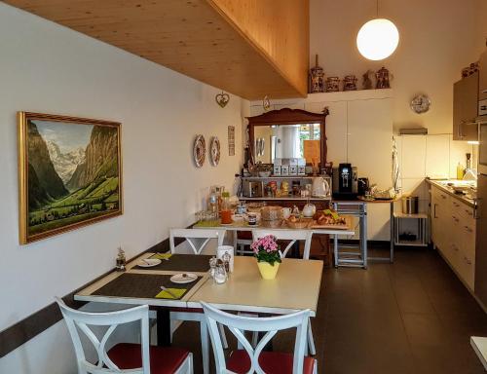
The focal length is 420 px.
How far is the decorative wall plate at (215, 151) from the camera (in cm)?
443.4
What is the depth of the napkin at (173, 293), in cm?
216.3
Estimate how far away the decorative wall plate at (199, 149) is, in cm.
396.2
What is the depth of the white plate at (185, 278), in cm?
238.7
